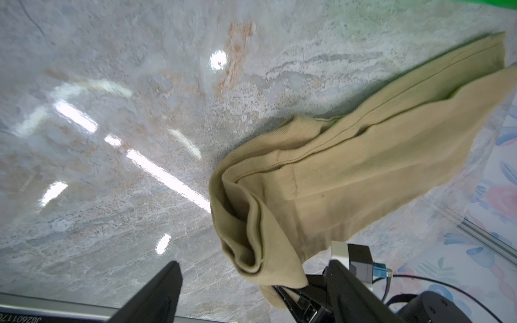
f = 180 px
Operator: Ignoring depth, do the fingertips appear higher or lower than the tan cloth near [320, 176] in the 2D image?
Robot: Lower
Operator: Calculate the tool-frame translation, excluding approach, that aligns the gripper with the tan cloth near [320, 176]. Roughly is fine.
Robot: Right: 3 inches, then down: 1 inch
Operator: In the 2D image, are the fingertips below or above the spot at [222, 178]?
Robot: Below
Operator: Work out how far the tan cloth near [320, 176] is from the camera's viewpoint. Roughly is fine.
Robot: 9 inches
